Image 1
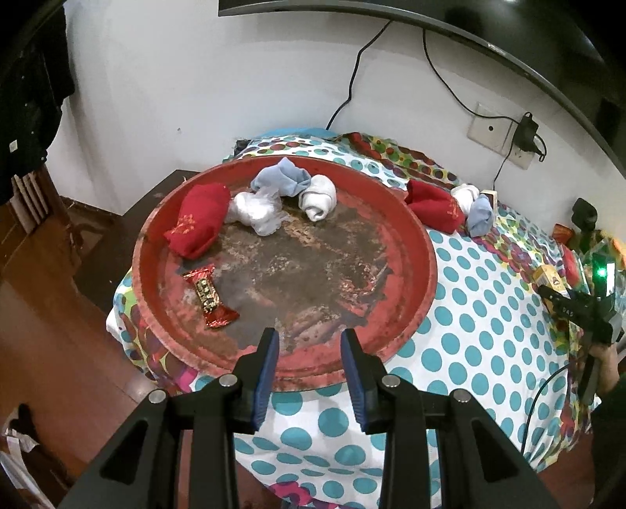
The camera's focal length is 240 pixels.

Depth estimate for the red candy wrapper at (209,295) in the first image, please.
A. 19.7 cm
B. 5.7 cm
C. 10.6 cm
A. 19.7 cm
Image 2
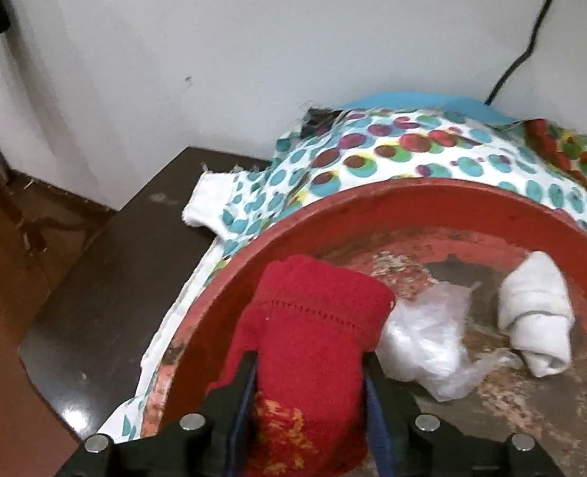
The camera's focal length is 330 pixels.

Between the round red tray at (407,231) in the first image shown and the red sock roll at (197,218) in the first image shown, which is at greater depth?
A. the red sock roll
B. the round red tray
B. the round red tray
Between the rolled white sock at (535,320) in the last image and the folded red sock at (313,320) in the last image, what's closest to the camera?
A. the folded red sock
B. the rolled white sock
A. the folded red sock
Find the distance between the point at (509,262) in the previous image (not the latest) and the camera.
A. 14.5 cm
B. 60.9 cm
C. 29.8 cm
C. 29.8 cm
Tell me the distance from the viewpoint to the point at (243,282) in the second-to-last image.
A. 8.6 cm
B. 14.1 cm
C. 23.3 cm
C. 23.3 cm
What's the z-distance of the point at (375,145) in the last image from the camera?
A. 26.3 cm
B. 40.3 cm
A. 26.3 cm
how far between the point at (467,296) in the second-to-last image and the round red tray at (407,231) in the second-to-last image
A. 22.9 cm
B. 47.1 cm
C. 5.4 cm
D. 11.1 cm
D. 11.1 cm
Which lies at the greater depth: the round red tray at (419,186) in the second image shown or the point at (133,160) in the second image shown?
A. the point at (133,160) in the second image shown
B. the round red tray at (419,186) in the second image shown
A. the point at (133,160) in the second image shown
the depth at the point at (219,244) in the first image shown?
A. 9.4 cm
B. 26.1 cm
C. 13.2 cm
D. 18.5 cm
B. 26.1 cm
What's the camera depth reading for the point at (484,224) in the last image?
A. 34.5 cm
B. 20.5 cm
B. 20.5 cm
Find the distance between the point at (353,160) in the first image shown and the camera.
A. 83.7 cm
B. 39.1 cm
B. 39.1 cm
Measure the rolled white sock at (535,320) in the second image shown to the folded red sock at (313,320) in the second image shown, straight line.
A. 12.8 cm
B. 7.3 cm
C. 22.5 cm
A. 12.8 cm
